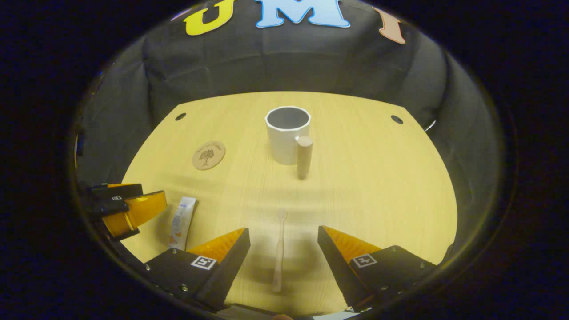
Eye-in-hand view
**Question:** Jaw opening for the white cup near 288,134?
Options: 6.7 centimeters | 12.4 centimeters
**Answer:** 6.7 centimeters

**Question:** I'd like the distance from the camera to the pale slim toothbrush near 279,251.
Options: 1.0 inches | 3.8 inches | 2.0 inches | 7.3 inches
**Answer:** 7.3 inches

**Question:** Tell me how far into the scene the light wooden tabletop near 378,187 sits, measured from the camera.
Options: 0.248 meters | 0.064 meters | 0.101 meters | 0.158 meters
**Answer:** 0.248 meters

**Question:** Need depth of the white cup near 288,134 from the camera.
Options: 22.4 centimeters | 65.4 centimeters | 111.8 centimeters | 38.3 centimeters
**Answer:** 22.4 centimeters

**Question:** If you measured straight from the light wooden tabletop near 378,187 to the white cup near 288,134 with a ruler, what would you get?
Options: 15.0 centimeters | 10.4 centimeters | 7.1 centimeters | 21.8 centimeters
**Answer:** 21.8 centimeters

